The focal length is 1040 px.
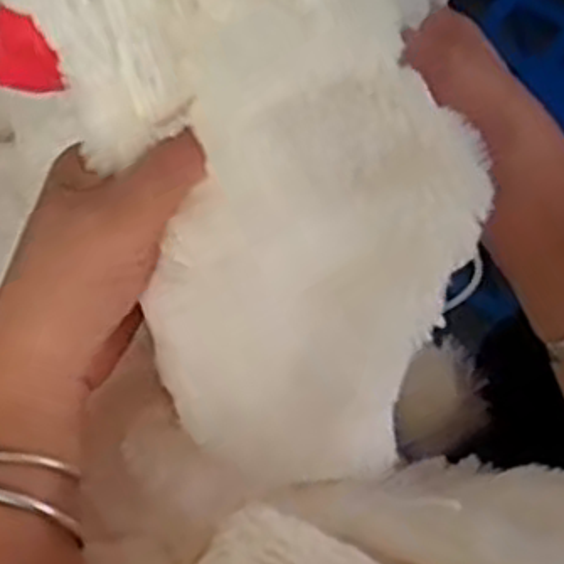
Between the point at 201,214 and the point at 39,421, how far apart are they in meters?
0.10

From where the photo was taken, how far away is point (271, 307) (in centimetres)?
36.3

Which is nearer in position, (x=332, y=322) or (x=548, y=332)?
(x=332, y=322)

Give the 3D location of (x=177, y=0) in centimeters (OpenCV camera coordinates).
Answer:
(-3.6, -9.6, 35.0)

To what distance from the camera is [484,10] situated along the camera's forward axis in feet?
3.91

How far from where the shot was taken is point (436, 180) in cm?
36.8

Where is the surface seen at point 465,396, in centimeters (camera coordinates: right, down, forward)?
(8.6, 5.3, 48.8)

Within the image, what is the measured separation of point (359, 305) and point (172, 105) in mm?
97

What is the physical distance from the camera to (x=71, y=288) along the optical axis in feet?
1.24

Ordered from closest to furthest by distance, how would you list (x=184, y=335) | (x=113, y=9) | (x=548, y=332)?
(x=113, y=9), (x=184, y=335), (x=548, y=332)

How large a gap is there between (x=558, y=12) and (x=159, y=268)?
91.9 centimetres

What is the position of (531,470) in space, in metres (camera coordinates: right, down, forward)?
(0.098, 0.074, 0.413)

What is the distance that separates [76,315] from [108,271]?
0.02 metres

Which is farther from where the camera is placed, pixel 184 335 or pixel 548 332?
pixel 548 332

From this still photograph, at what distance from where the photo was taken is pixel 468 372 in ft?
1.64

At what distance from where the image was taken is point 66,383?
389 mm

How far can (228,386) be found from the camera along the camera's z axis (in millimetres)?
382

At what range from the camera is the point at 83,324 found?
383 mm

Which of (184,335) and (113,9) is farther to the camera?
(184,335)

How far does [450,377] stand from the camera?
0.47 m

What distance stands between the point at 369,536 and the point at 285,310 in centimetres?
10.8

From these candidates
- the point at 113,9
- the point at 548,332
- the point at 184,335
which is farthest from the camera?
the point at 548,332

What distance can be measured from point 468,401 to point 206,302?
0.548 feet
